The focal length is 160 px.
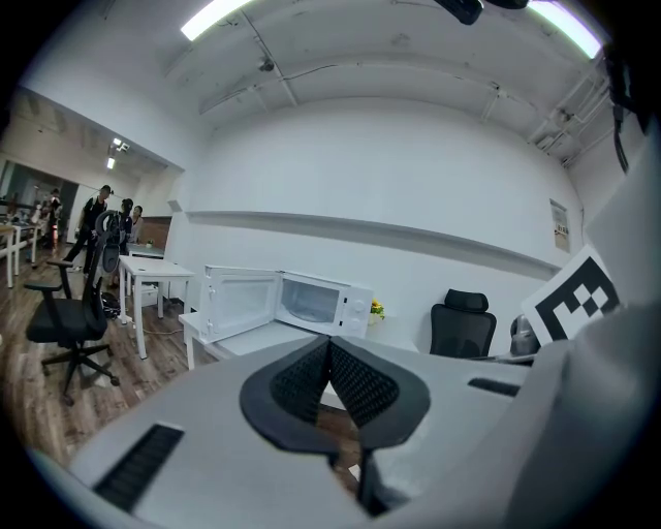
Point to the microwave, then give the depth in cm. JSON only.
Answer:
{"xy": [309, 302], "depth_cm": 97.4}

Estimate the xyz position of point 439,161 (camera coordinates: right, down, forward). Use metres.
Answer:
(0.998, -0.918, 1.101)

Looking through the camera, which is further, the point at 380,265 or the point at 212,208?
the point at 212,208

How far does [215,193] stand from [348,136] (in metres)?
1.78

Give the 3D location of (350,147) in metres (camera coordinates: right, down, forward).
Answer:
(0.201, -1.112, 1.298)

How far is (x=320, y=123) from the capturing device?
1.40m

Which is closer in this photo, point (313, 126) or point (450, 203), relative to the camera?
point (450, 203)

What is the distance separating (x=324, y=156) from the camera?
4.439 ft

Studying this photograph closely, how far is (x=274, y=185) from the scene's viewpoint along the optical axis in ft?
4.80

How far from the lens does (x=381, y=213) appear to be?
1198mm

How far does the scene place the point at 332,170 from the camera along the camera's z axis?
1324 mm

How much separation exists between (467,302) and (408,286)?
50.2cm

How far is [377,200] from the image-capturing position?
47.70 inches

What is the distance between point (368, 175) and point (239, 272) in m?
1.27

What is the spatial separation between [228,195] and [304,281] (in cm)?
169.8

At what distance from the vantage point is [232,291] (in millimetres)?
479

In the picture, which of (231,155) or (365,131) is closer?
(365,131)

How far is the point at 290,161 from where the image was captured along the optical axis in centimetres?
144.1
